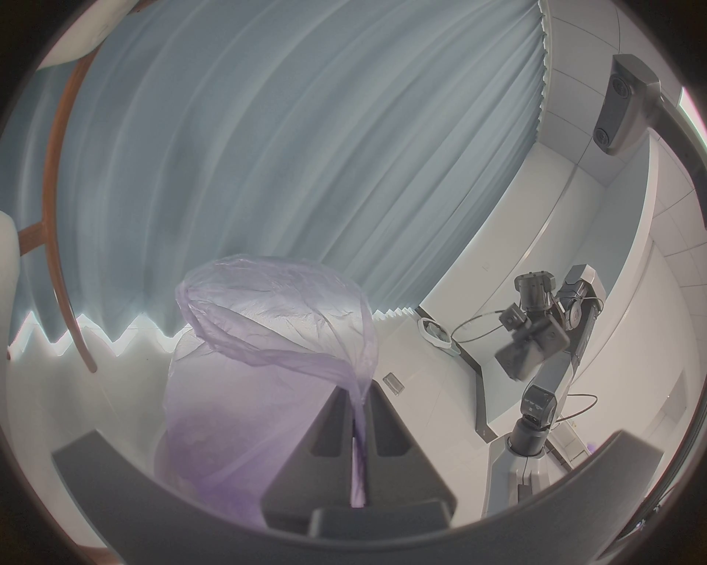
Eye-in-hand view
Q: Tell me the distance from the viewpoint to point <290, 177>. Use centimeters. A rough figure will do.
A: 46 centimeters
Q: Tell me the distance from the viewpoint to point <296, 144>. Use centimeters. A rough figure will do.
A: 40 centimeters
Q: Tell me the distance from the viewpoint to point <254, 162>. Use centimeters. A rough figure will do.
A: 38 centimeters
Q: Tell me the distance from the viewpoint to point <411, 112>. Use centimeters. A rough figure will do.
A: 44 centimeters
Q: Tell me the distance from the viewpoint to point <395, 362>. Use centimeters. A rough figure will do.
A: 117 centimeters
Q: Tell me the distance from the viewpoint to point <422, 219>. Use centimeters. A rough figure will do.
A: 91 centimeters
